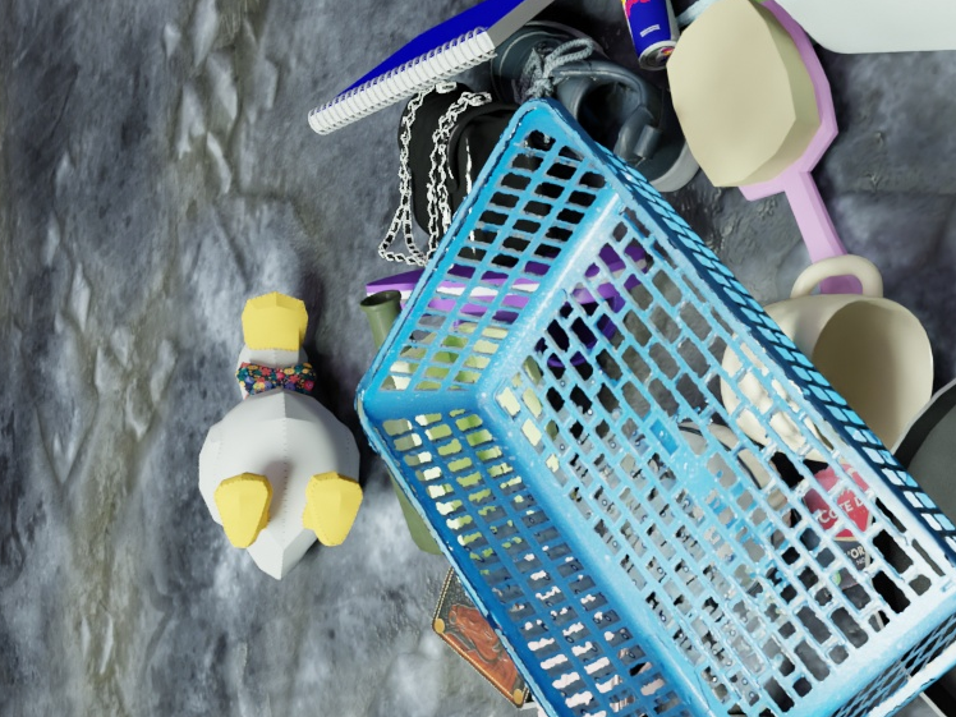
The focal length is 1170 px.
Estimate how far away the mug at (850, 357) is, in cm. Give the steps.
Endpoints: (720, 382), (932, 382)
True size ≈ 12.5 cm
Size in pixels = 932 − 720 = 212 px
Distance from the camera = focal length × true size / size in pixels = 1170 × 12.5 / 212 = 69.0 cm
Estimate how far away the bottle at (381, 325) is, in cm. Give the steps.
Endpoints: (379, 291), (419, 547)
True size ≈ 19.8 cm
Size in pixels = √((419 − 379)² + (547 − 291)²) = 259 px
Distance from the camera = focal length × true size / size in pixels = 1170 × 19.8 / 259 = 89.4 cm
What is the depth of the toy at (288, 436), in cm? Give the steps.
Endpoints: (246, 302), (337, 545)
True size ≈ 23.7 cm
Size in pixels = √((337 − 246)² + (545 − 302)²) = 259 px
Distance from the camera = focal length × true size / size in pixels = 1170 × 23.7 / 259 = 107.1 cm
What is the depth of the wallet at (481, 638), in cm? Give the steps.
Endpoints: (442, 586), (527, 705)
True size ≈ 11.6 cm
Size in pixels = √((527 − 442)² + (705 − 586)²) = 146 px
Distance from the camera = focal length × true size / size in pixels = 1170 × 11.6 / 146 = 93.0 cm
